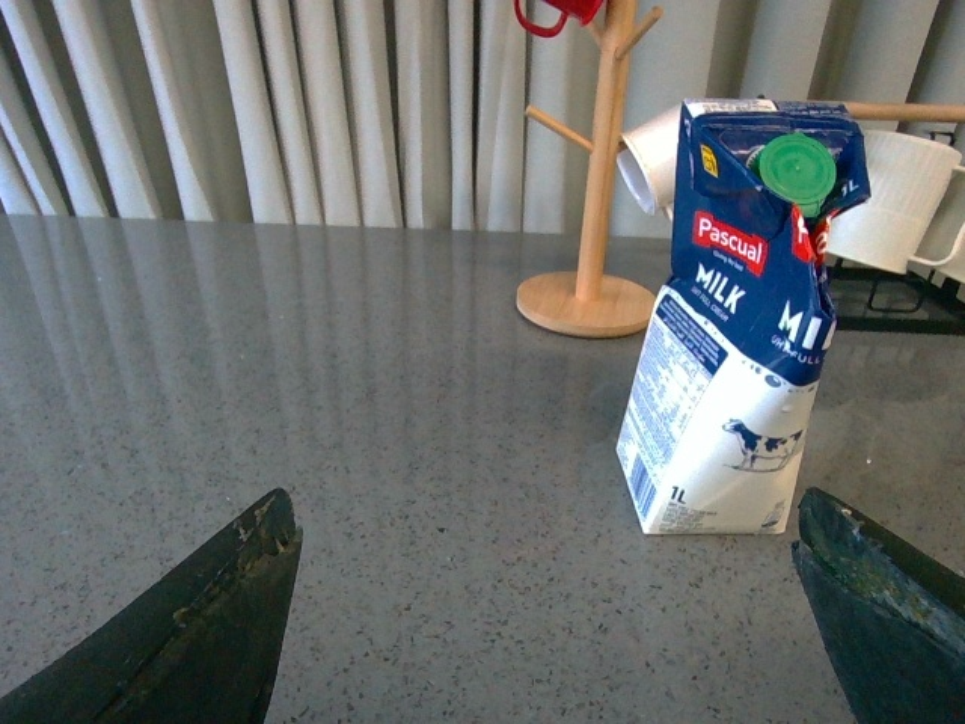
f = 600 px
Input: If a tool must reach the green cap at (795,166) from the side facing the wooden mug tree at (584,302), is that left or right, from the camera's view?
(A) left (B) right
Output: A
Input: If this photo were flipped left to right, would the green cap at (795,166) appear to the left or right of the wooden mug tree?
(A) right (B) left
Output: B
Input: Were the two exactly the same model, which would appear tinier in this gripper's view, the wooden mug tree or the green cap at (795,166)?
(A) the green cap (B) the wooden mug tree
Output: B
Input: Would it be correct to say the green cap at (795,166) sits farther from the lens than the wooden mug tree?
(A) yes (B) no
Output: B
